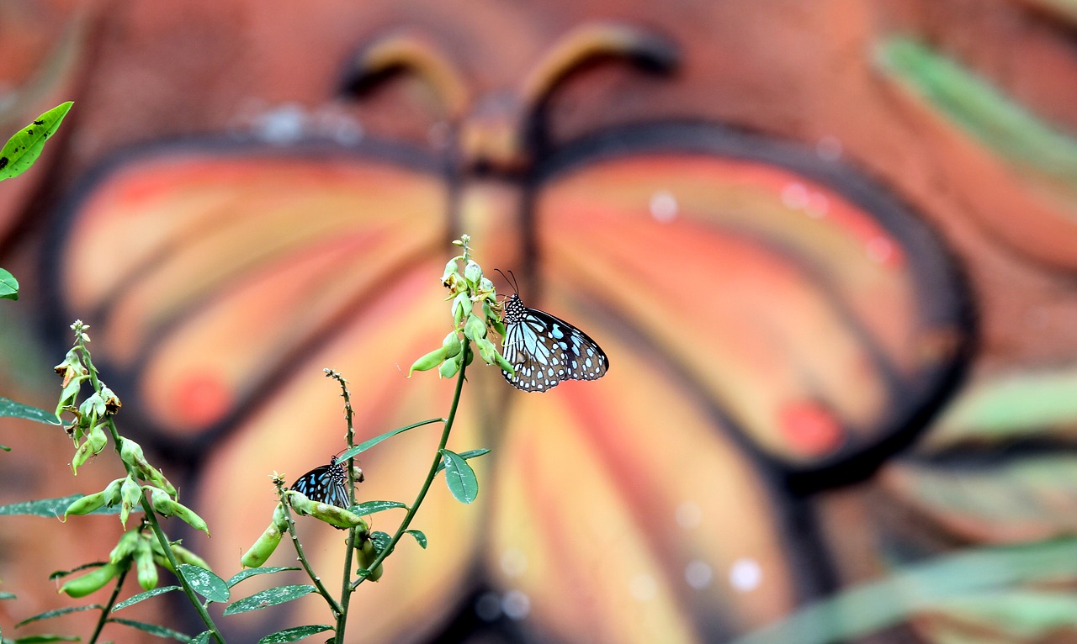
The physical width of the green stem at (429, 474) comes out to 3 millimeters.
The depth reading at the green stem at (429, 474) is 668 millimeters.
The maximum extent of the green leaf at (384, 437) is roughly 48 millimeters.
